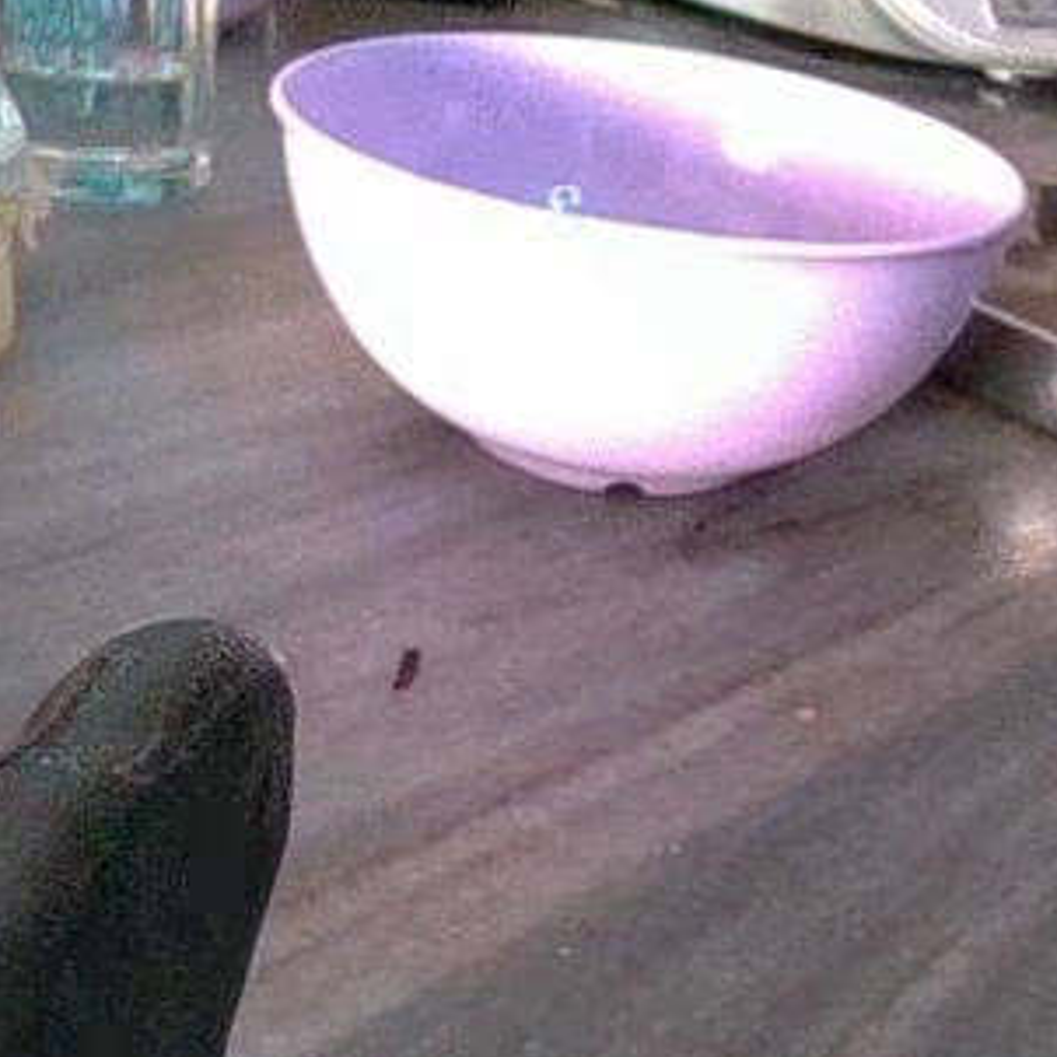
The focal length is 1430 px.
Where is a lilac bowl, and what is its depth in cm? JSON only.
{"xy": [656, 267], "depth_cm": 21.9}
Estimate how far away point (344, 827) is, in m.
0.198
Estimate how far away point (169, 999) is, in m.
0.077
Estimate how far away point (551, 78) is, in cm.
33.0
